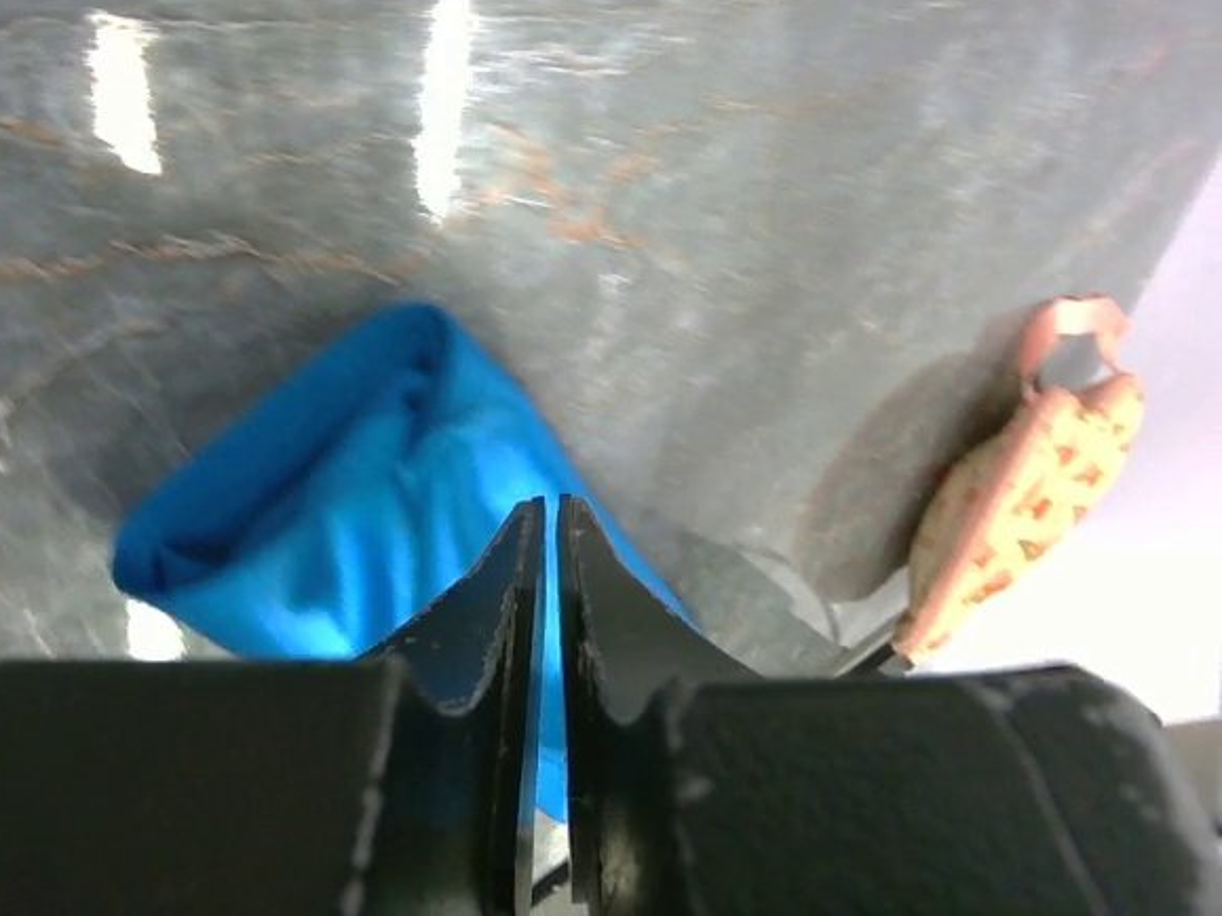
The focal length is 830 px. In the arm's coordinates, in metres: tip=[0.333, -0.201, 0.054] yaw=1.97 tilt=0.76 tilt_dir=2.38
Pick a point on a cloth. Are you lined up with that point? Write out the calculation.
Cloth: pixel (366, 484)
Going straight down, the gripper lands at: (495, 474)
Gap right in the image ≈ -0.025 m
Gap up in the image ≈ 0.010 m
Image right, in the arm's axes = (cos(yaw), sin(yaw)) = (cos(1.97), sin(1.97)) = (-0.389, 0.921)
Image up, in the arm's axes = (-sin(yaw), cos(yaw)) = (-0.921, -0.389)
Move = gap right × image right + gap up × image up = -0.025 × (-0.389, 0.921) + 0.010 × (-0.921, -0.389) = (0.001, -0.027) m
Goal = tip + move = (0.333, -0.201) + (0.001, -0.027) = (0.334, -0.228) m
Length of the move = √(0.001² + (-0.027)²) = 0.027 m
Lined up (within 0.02 m)? 0.027 ≥ 0.02, so no
